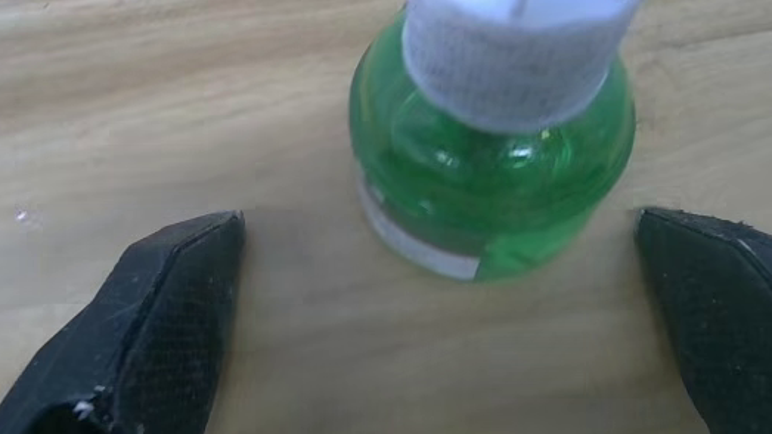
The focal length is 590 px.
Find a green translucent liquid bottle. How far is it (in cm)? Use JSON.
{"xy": [474, 204], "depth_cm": 7.8}
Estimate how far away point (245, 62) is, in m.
0.12
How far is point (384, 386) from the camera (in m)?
0.09
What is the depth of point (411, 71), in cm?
6.8
